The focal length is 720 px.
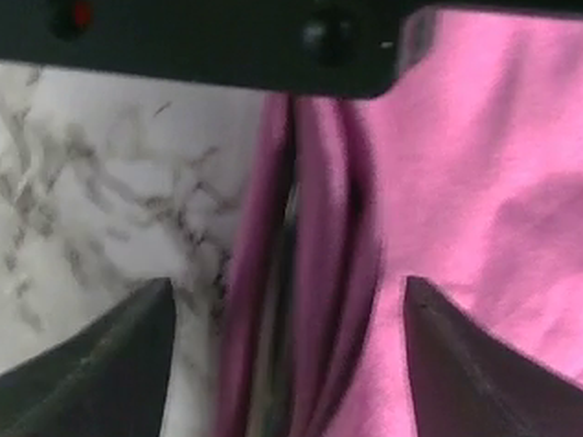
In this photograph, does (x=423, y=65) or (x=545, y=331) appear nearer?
(x=423, y=65)

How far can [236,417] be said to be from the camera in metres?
0.166

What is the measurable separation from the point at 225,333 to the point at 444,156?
2.46 inches

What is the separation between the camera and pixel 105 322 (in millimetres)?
119

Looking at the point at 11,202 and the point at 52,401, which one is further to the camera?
the point at 11,202

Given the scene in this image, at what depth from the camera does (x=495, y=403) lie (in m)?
0.083

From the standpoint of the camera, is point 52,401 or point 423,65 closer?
point 52,401

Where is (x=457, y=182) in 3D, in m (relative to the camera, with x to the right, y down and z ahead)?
(0.038, -0.008, 0.163)

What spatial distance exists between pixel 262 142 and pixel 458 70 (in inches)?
1.81

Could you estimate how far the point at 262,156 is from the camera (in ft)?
0.498

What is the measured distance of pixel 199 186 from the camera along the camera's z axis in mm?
151

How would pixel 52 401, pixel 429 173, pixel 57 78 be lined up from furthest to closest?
pixel 429 173 → pixel 57 78 → pixel 52 401

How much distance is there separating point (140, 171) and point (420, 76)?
6.2 centimetres

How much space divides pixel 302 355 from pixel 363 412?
0.022 meters

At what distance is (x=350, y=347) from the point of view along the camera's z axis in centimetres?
16.5

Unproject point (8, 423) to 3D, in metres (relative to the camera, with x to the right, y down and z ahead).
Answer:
(-0.031, 0.022, 0.079)

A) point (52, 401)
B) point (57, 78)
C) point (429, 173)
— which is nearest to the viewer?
point (52, 401)

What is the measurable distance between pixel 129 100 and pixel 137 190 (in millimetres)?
18

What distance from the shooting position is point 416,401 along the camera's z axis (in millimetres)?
136

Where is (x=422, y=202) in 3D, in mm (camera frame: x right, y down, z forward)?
(30, -4, 163)

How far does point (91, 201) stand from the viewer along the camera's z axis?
0.484 feet

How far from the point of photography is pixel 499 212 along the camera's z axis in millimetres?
167

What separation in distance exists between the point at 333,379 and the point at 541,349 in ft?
0.180
